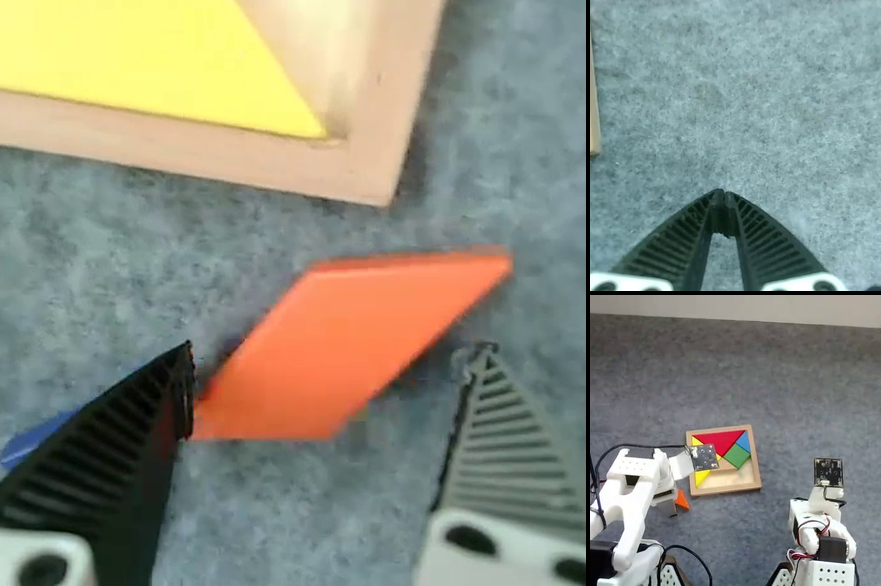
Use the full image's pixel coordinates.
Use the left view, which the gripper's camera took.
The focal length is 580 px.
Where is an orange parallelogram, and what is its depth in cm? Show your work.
Pixel: (345, 340)
Opposite edges: (293, 284), (385, 385)
Apparent size = √((385 - 293)² + (385 - 284)²) = 137 px
True size ≈ 2.7 cm
Depth = focal length × true size / apparent size = 580 × 2.7 / 137 = 11.4 cm
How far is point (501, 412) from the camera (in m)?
0.095
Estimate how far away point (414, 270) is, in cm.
10.1
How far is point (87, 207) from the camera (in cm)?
11.7
